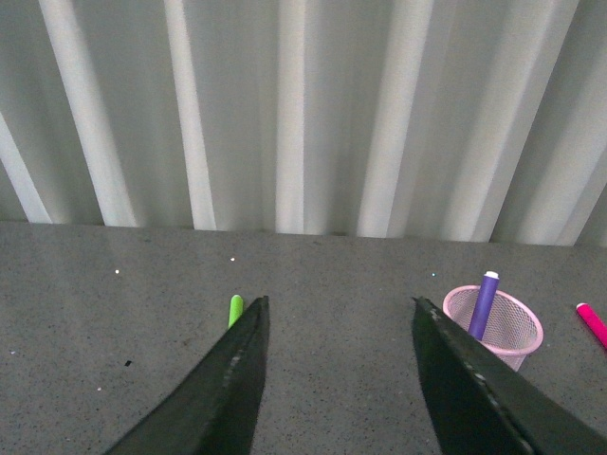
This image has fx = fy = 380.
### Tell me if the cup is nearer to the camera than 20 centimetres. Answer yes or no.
No

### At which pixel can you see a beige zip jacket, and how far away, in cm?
I'd need a view that shows the beige zip jacket, and this one doesn't.

